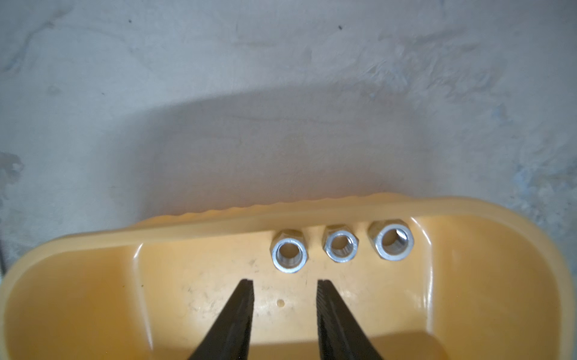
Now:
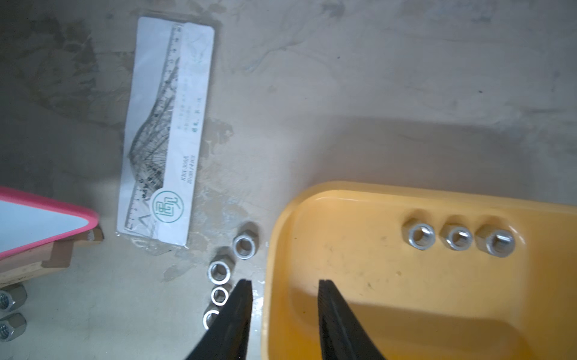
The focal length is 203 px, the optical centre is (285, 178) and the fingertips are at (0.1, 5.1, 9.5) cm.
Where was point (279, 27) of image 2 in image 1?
out of view
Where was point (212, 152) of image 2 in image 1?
[6, 197]
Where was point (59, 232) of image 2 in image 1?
out of view
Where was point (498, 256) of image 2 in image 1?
[393, 259]
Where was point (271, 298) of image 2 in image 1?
out of view
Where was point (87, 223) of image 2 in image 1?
out of view
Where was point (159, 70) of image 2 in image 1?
out of view
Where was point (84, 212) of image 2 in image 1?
out of view
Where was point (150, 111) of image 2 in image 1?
out of view
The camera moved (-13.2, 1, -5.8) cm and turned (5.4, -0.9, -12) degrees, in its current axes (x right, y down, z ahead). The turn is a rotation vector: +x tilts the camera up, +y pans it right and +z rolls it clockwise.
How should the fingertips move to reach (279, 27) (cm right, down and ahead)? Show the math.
Same point in image 1: out of view, so can't triangulate
Depth by eye ≈ 20.6 cm
Right of the camera ≈ -0.6 cm
Down from the camera ≈ -14.4 cm
Offset = (right, down, depth) - fingertips = (-0.6, -14.4, 20.6) - (0.1, 5.1, 9.5) = (-0.7, -19.5, 11.1) cm
Would closing now pinch that exact spot? no
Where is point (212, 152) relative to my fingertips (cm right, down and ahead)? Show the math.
Same point in image 1: (6, 197)
Lens distortion: small
Corrected for the turn = (6, 197) rotated by (-5.4, 0.9, 12) degrees = (15, 159)
Disparity in x = 15 - 212 = -197 px
Pixels from centre = 15 - 285 = -270 px
Depth = (focal length * move right - pixels from centre * move ahead) / disparity = (203 * (-13.2) - (-270) * (-5.8)) / (-197) = (-2679.6 - 1566) / (-197) = -4245.6 / (-197) = 21.6 cm
Right of the camera ≈ -7.7 cm
Down from the camera ≈ -2.6 cm
Offset = (right, down, depth) - fingertips = (-7.7, -2.6, 21.6) - (0.1, 5.1, 9.5) = (-7.8, -7.7, 12.1) cm
Would closing now pinch that exact spot? no
